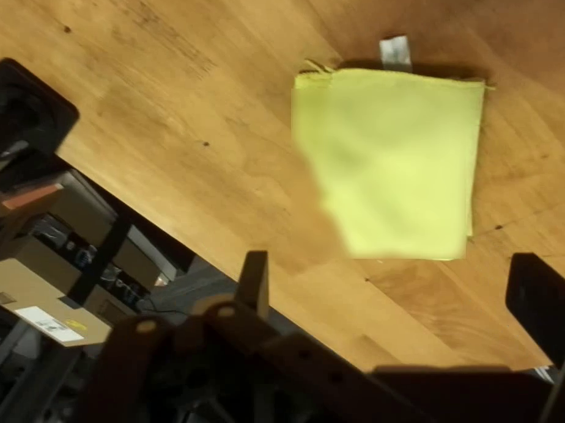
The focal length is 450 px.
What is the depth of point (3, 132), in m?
0.392
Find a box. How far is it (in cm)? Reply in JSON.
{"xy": [30, 263], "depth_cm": 95.0}
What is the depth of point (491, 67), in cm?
29.7
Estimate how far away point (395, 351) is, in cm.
57.6
